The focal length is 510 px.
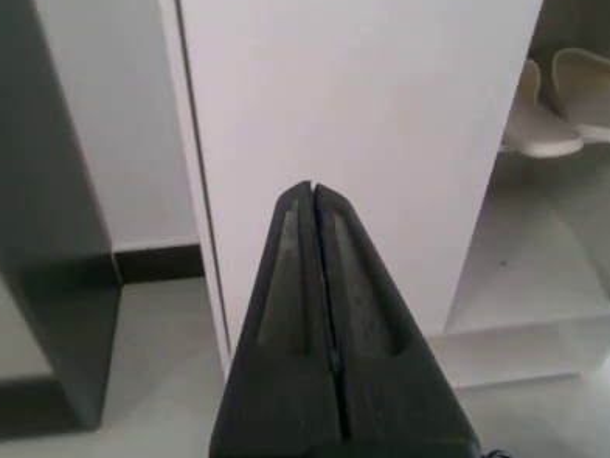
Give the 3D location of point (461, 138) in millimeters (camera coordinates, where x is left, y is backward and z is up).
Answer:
(-139, -471, 81)

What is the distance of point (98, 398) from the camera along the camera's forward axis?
0.742m

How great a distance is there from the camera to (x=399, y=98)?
43.3cm

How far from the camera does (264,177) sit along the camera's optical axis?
1.522 feet

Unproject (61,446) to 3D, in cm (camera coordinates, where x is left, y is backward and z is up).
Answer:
(35.2, -72.0, -31.4)

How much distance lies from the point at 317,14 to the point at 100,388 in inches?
25.01

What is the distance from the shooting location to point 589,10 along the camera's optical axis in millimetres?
711

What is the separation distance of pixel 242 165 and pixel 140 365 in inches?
19.82

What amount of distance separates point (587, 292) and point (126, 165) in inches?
27.55

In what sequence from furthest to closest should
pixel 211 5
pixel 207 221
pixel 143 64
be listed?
pixel 143 64, pixel 207 221, pixel 211 5

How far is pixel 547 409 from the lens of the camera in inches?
30.95

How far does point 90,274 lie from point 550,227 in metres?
0.708

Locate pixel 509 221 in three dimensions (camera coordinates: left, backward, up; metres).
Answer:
(-0.315, -0.821, 0.012)

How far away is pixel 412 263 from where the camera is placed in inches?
22.55

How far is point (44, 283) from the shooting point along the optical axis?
586 mm

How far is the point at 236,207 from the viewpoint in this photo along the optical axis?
18.99 inches

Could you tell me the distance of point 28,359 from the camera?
0.595 m

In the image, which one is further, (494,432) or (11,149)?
(494,432)

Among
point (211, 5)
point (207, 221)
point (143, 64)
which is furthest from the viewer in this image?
point (143, 64)

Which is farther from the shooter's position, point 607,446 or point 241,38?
point 607,446

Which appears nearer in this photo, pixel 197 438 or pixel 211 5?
pixel 211 5

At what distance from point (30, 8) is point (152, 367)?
545 millimetres
